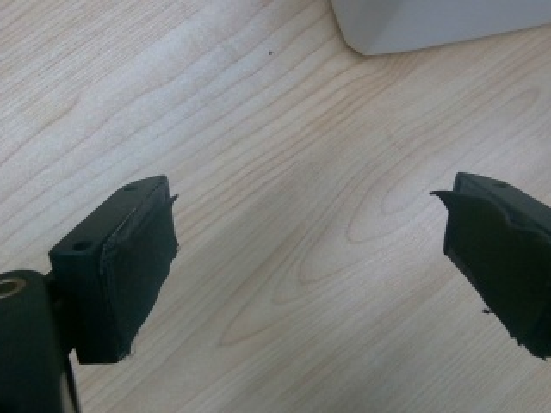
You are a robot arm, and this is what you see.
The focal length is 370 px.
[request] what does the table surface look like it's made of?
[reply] It looks like light wood or a wood-grain laminate.
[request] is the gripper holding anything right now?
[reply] No, it's empty.
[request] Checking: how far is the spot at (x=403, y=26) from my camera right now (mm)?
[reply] 154
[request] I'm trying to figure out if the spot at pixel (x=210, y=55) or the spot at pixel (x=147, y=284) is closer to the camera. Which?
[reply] spot at pixel (x=147, y=284)
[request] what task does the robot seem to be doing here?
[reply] No clear task is visible; the open gripper is just over the table with nothing between its fingers.
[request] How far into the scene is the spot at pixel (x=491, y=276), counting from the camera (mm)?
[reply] 87
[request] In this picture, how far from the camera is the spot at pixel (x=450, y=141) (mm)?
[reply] 188
